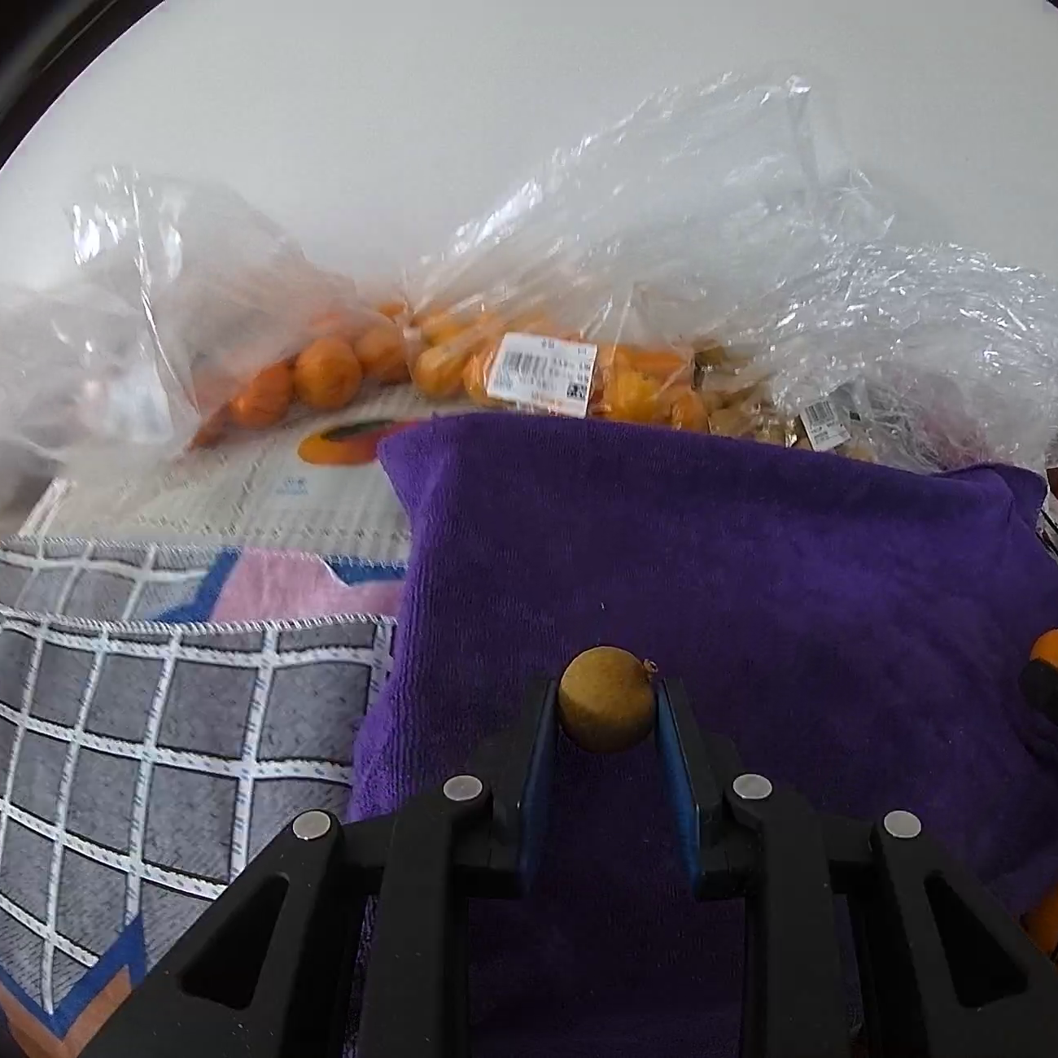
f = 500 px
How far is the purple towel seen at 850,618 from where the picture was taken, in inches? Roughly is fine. approx. 8 in
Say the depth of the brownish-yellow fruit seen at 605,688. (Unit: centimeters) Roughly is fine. approx. 11 cm
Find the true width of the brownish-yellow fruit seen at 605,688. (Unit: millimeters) approx. 21 mm
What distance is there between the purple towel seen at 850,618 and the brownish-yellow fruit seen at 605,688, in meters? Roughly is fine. approx. 0.13 m
